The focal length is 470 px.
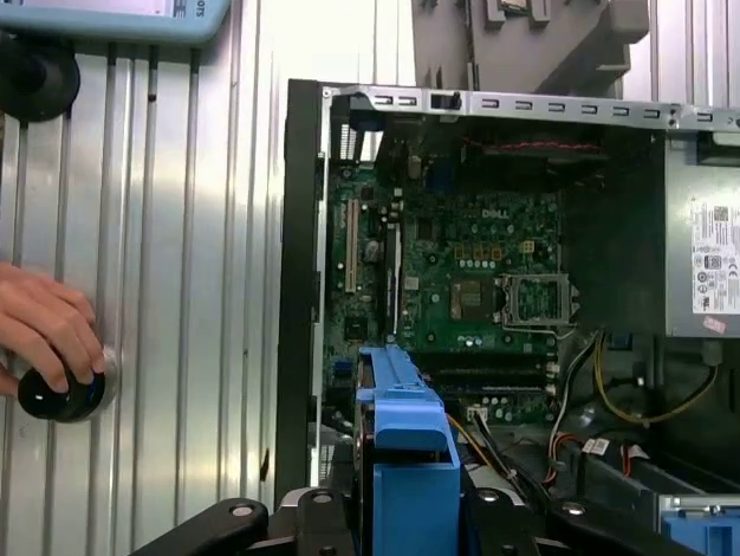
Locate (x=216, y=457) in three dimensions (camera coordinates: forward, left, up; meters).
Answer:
(0.443, 0.146, -0.172)

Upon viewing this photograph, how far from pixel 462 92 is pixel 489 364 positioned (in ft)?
0.824

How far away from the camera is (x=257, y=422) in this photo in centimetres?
44.6

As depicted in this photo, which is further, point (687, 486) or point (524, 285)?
point (524, 285)

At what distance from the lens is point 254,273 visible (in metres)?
0.457

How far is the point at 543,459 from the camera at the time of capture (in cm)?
44.5

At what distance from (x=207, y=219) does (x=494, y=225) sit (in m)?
0.278

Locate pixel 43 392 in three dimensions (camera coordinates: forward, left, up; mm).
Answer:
(383, 272, -95)

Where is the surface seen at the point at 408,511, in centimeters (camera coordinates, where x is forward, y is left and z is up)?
(11.5, -1.0, -5.8)

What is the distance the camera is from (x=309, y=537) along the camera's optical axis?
3.78 inches

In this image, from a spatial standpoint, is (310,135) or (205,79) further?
(205,79)

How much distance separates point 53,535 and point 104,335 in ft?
0.624

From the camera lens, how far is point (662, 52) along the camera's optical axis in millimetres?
505

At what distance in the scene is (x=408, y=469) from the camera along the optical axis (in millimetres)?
117

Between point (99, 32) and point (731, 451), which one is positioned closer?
point (731, 451)

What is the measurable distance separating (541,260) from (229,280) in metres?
0.304

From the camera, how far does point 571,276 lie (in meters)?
0.442

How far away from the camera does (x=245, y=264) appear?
1.500 ft

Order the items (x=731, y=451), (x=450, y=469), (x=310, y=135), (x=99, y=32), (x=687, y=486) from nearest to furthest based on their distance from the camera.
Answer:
1. (x=450, y=469)
2. (x=310, y=135)
3. (x=687, y=486)
4. (x=731, y=451)
5. (x=99, y=32)

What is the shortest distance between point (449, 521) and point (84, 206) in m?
0.465

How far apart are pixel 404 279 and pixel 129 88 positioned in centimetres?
33.1

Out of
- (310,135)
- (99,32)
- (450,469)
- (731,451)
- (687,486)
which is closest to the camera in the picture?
(450,469)

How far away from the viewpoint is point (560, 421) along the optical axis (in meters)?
0.440
